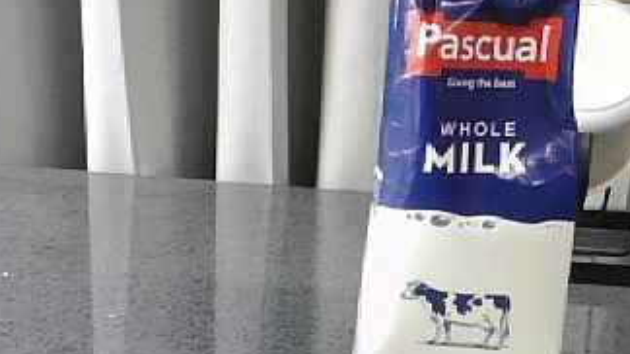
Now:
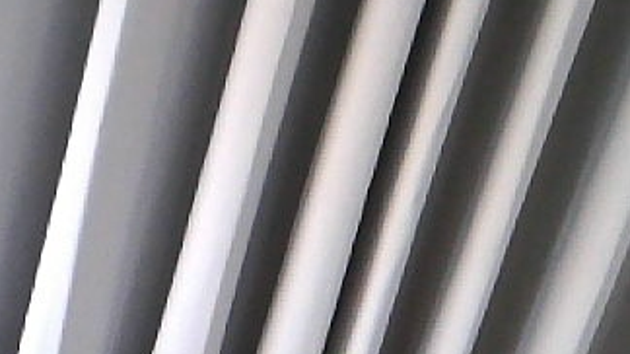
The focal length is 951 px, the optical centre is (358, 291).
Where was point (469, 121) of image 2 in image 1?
out of view
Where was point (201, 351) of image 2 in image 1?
[266, 12]
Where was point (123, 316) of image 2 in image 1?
[178, 4]
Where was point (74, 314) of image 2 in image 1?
[127, 4]
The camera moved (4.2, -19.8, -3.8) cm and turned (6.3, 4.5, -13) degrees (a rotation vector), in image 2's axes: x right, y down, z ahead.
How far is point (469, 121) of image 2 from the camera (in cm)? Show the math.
Same point in image 1: out of view, so can't triangulate
Depth by eye: about 74.6 cm
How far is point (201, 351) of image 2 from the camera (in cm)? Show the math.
Same point in image 1: (266, 12)
Lens distortion: small
With the camera's turn undone = (266, 12) rotated by (-6.3, -4.5, 13) degrees = (247, 98)
Parallax in y = 98 - 351 = -253 px
Pixels from centre = 98 - 291 = -193 px
Depth = (focal length * move down - pixels from centre * move ahead) / parallax = (951 * (-19.8) - (-193) * (-3.8)) / (-253) = (-18829.8 - 733.4) / (-253) = -19563.2 / (-253) = 77.3 cm
